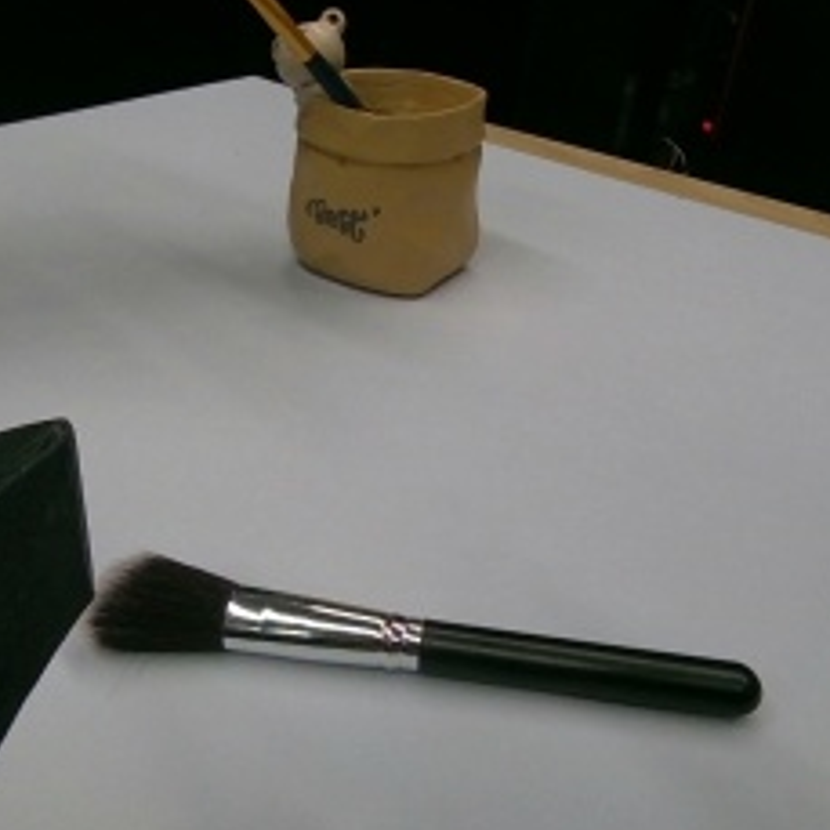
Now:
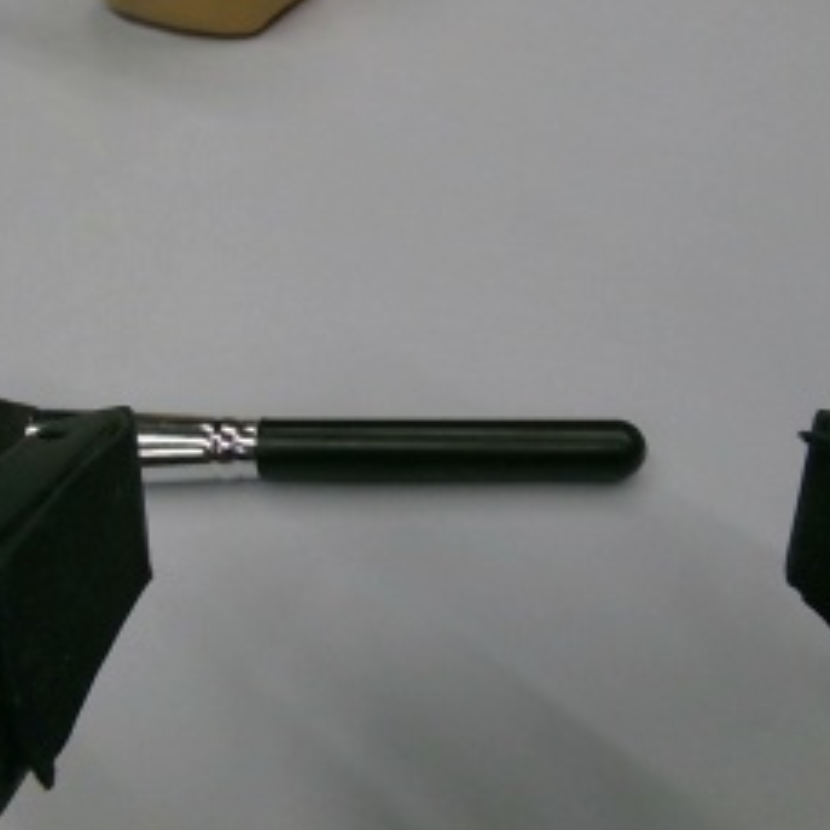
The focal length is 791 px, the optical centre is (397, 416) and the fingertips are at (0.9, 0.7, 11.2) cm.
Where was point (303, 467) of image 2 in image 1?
[457, 667]
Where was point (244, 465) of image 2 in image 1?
[406, 658]
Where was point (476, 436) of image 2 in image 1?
[611, 659]
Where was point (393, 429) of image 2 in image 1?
[539, 643]
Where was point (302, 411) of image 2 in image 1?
[462, 617]
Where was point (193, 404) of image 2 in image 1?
[368, 598]
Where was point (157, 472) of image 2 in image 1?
[331, 653]
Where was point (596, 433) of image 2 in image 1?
[718, 671]
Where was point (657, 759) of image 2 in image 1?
out of view
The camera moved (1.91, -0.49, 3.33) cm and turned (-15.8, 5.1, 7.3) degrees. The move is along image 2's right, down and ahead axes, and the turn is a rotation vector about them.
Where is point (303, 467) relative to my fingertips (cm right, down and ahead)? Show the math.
Match in image 1: (457, 667)
Lens distortion: small
Without the rotation = (457, 667) rotated by (15.8, -5.1, -7.3) degrees = (401, 436)
Disparity in x = 401 - 303 = 98 px
Pixels from centre = 401 - 397 = 4 px
Depth = (focal length * move right - pixels from centre * move ahead) / disparity = (791 * 1.91 - 4 * 3.33) / 98 = (1510.81 - 13.32) / 98 = 1497.49 / 98 = 15.3 cm
Right of the camera = (x - centre x) * depth / focal length = (303 - 397) * 15.3 / 791 = -1.8 cm
Down from the camera = (y - centre y) * depth / focal length = (467 - 416) * 15.3 / 791 = 1.0 cm
From the fingertips = (right, down, depth) - fingertips = (-1.8, 1.0, 15.3) - (0.9, 0.7, 11.2) = (-2.7, 0.3, 4.1) cm
Is that point where the fingertips would close? no
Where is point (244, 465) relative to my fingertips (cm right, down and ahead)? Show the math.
Match in image 1: (406, 658)
Lens distortion: small
Without the rotation = (406, 658) rotated by (15.8, -5.1, -7.3) degrees = (352, 435)
Disparity in x = 352 - 244 = 108 px
Pixels from centre = 352 - 397 = -45 px
Depth = (focal length * move right - pixels from centre * move ahead) / disparity = (791 * 1.91 - (-45) * 3.33) / 108 = (1510.81 - (-149.85)) / 108 = 1660.66 / 108 = 15.4 cm
Right of the camera = (x - centre x) * depth / focal length = (244 - 397) * 15.4 / 791 = -3.0 cm
Down from the camera = (y - centre y) * depth / focal length = (465 - 416) * 15.4 / 791 = 1.0 cm
From the fingertips = (right, down, depth) - fingertips = (-3.0, 1.0, 15.4) - (0.9, 0.7, 11.2) = (-3.9, 0.3, 4.2) cm
Is that point where the fingertips would close? no
